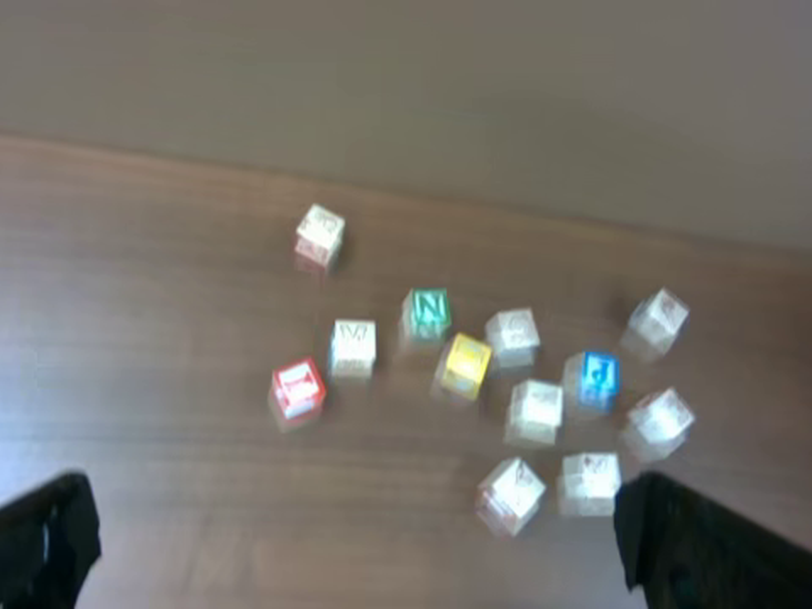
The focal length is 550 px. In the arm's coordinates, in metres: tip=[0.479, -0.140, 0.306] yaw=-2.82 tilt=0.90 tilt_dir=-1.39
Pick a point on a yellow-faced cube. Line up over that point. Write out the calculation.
Yellow-faced cube: at (464, 366)
Going straight down, the gripper lands at: (281, 542)
Error right in the picture ≈ 0.126 m
Error up in the picture ≈ 0.124 m
Picture right, in the arm's axes = (cos(yaw), sin(yaw)) = (cos(-2.82), sin(-2.82)) = (-0.949, -0.316)
Picture up, in the arm's axes = (-sin(yaw), cos(yaw)) = (0.316, -0.949)
Move = error right · picture right + error up · picture up = 0.126 · (-0.949, -0.316) + 0.124 · (0.316, -0.949) = (-0.080, -0.157) m
Target = tip + move = (0.479, -0.140) + (-0.080, -0.157) = (0.399, -0.297) m
Length of the move = √((-0.080)² + (-0.157)²) = 0.176 m
Lined up to begin with (within 0.02 m)? 0.176 ≥ 0.02, so no
